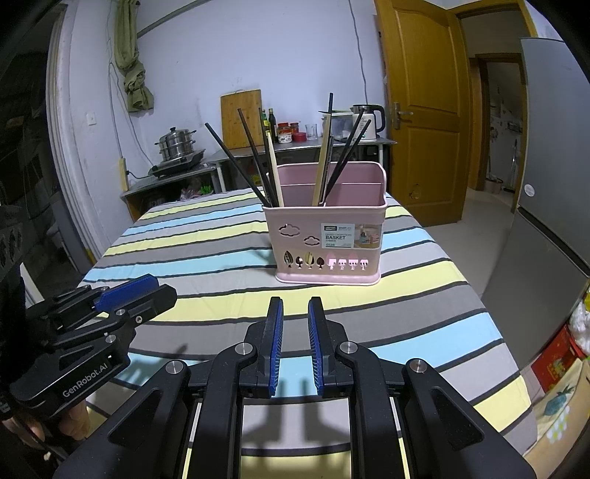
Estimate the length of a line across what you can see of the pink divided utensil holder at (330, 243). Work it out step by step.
Actual size ≈ 13.6 cm
Opposite edges: (266, 222), (382, 223)
Apparent size = sqrt((382 - 266)^2 + (223 - 222)^2) = 116 px
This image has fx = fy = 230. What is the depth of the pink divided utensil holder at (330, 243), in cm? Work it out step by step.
Distance from the camera = focal length * actual size / apparent size = 230 * 13.6 / 116 = 27.0 cm
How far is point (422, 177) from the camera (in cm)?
143.9
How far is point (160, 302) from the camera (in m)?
0.138
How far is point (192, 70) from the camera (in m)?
1.216
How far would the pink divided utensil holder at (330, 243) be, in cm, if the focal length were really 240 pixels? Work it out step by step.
Distance from the camera = focal length * actual size / apparent size = 240 * 13.6 / 116 = 28.1 cm
